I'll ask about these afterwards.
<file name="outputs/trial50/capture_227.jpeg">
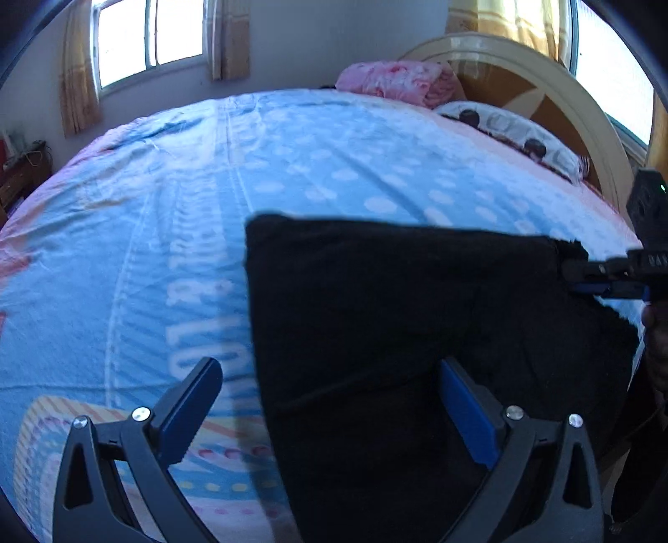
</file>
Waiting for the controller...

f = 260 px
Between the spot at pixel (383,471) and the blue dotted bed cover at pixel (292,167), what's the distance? About 30.8 centimetres
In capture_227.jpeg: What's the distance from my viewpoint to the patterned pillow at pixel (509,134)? About 57.6 centimetres
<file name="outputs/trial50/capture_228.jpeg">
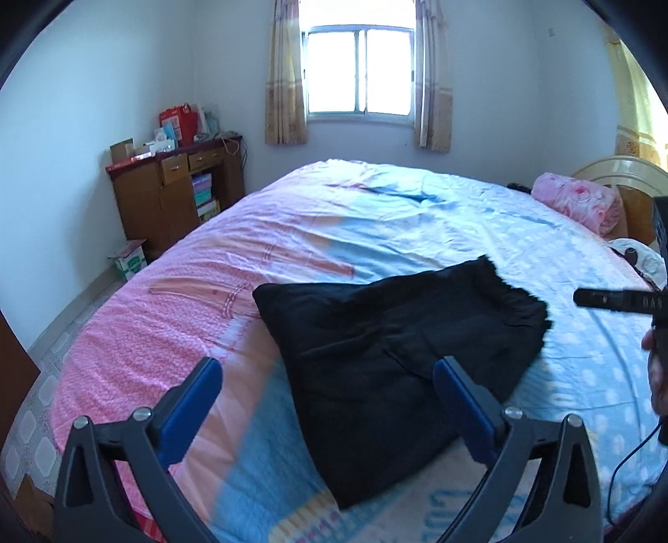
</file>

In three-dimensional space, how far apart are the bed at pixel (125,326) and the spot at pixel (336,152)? About 220.5 centimetres
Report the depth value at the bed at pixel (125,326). About 24.9 centimetres
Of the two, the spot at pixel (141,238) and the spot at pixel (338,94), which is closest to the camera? The spot at pixel (141,238)
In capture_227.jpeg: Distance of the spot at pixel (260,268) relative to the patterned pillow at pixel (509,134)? About 92.6 centimetres
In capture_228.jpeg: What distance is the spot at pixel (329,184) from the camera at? About 75.1 centimetres
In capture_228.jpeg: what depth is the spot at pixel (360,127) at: About 188.8 centimetres
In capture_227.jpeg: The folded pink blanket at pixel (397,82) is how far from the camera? About 85.7 centimetres
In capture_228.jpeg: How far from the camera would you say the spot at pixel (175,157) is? About 129.3 centimetres
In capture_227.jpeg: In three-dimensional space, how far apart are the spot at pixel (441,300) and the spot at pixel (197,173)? About 31.4 centimetres
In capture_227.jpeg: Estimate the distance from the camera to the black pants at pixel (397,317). About 11.1 centimetres
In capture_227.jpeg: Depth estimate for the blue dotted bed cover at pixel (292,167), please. About 28.7 centimetres
